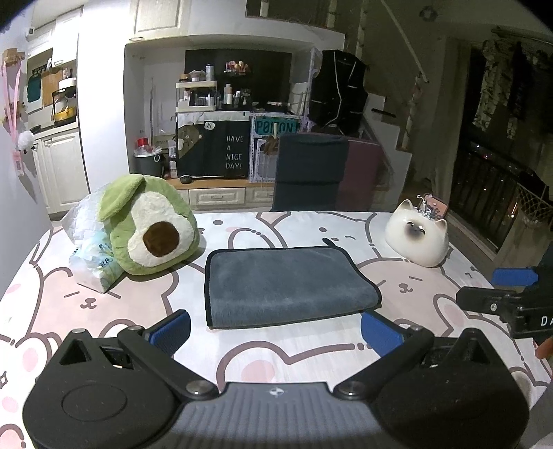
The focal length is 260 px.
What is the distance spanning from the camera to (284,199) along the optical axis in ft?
4.43

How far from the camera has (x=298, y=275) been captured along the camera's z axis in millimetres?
484

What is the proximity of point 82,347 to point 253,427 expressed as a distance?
3.01 inches

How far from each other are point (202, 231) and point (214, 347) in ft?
1.03

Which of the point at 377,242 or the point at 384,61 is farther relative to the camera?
the point at 384,61

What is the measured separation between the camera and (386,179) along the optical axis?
2363 mm

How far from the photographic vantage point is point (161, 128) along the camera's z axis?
2.10m

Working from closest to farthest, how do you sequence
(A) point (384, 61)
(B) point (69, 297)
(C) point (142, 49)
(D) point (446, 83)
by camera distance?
(B) point (69, 297) → (C) point (142, 49) → (A) point (384, 61) → (D) point (446, 83)

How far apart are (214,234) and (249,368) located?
0.34 meters

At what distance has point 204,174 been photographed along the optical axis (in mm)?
2106

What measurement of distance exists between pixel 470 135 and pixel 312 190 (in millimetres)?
2357

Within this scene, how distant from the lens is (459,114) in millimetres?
2054

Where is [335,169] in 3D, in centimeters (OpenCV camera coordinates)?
(31.9, -44.2, 131.4)

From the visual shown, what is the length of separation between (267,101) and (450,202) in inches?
95.62

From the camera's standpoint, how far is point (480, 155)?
6.667 feet

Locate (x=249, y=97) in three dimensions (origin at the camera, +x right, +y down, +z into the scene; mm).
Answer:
(-213, -1266, 1843)

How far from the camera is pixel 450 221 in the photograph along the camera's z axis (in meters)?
2.58

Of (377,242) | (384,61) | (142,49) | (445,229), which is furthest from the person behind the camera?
(384,61)

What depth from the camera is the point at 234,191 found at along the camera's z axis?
2.16 meters

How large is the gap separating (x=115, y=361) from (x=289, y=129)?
2150 mm

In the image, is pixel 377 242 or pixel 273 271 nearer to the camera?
pixel 273 271

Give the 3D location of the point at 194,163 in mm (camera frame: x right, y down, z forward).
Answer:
(-697, -754, 2042)

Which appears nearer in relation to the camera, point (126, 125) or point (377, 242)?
point (377, 242)
